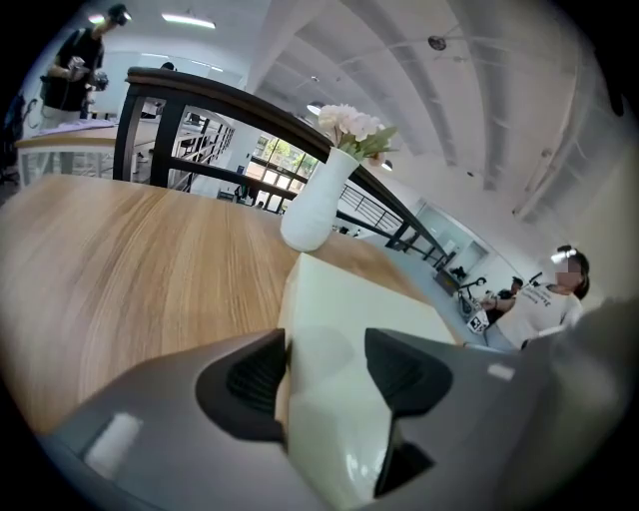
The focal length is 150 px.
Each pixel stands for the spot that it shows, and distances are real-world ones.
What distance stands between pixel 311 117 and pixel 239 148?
116.94 inches

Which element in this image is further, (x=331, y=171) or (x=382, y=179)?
(x=382, y=179)

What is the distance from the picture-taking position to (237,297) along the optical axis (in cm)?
17.7

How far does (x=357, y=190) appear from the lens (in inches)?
237.53

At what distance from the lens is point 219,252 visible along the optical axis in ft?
0.694

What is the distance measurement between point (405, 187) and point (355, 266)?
5826mm

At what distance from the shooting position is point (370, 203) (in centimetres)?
571.3

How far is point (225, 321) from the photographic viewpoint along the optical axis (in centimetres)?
14.7

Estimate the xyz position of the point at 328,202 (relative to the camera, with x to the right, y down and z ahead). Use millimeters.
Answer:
(12, -104, 287)

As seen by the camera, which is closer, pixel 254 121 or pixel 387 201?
pixel 254 121

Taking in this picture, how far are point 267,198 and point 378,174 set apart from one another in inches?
197.76

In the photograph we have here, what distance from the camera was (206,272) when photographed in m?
0.174

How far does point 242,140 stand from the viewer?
4.586 metres

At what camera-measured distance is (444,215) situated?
4659 millimetres

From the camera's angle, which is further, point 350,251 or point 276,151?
point 276,151

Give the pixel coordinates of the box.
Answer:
(329, 310)

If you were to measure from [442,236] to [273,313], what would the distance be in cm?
649.0

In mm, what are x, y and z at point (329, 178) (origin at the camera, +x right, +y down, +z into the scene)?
(14, -146, 268)
